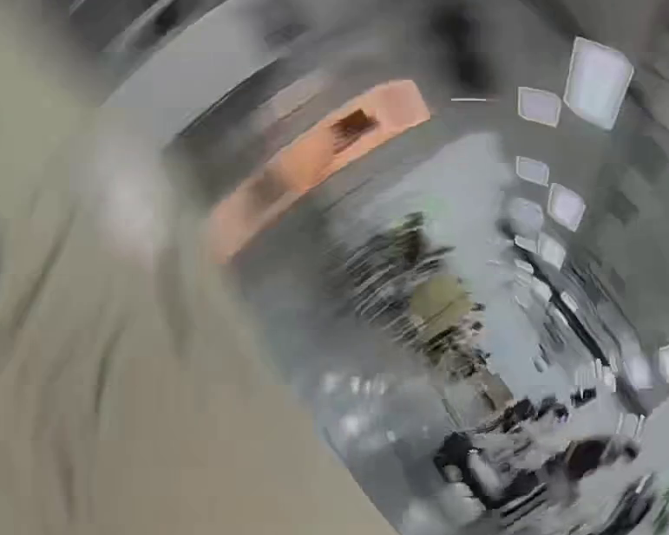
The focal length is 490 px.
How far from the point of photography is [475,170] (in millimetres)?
7417

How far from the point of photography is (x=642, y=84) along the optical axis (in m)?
4.118

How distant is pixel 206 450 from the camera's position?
2.641ft

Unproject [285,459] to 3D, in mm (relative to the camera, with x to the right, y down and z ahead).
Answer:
(-119, 395, 1000)

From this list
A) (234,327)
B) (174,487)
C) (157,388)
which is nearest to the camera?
(174,487)

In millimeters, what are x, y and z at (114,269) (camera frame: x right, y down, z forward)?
(-454, -16, 981)

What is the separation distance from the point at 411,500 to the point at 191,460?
8.251 ft

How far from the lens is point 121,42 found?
111.07 inches

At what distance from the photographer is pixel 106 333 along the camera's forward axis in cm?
80.8

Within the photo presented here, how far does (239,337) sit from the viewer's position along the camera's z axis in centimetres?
132.2

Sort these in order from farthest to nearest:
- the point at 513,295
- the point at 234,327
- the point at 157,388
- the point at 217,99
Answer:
the point at 513,295 > the point at 217,99 > the point at 234,327 > the point at 157,388

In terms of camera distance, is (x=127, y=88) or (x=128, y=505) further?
(x=127, y=88)

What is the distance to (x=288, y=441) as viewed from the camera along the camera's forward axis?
108.6 cm

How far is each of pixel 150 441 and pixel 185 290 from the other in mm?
570

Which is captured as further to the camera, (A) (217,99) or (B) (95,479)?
(A) (217,99)

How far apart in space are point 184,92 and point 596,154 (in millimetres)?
6359

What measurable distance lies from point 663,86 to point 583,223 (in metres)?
4.207

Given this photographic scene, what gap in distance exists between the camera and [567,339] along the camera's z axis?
6912 millimetres

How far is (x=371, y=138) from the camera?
306.55 inches

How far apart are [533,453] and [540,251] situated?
4.140m

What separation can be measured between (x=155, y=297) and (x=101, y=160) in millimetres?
554

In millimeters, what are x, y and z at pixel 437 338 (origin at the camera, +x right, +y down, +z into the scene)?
(1567, 1078, 7376)

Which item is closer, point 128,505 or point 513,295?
point 128,505
